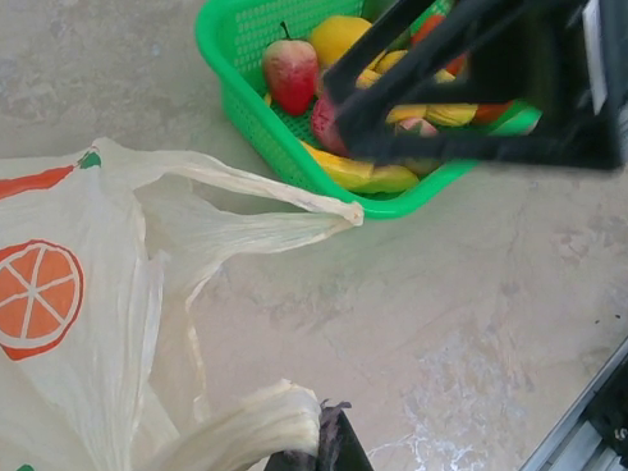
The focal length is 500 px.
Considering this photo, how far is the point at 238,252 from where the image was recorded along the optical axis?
0.431 metres

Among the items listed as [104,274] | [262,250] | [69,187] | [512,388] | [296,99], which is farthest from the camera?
[296,99]

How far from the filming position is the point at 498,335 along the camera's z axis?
1.621ft

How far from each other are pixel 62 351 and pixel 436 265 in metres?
0.386

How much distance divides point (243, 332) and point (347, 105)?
302mm

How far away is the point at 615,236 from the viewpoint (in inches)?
24.22

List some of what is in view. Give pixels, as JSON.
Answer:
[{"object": "bag handle", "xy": [205, 469]}]

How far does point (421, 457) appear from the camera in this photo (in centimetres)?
41.3

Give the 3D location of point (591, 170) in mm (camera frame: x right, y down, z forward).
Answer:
(79, -18, 144)

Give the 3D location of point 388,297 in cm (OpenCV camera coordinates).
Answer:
(7.1, 6.0, 47.7)

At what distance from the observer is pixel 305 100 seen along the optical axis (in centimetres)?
52.4

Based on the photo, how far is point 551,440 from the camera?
0.457 m

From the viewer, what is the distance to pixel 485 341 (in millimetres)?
487

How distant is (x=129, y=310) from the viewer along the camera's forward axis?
0.717 feet

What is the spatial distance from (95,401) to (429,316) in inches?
13.53

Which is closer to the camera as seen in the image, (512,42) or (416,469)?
(512,42)

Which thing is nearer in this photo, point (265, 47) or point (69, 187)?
point (69, 187)

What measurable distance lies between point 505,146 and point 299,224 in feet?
0.922
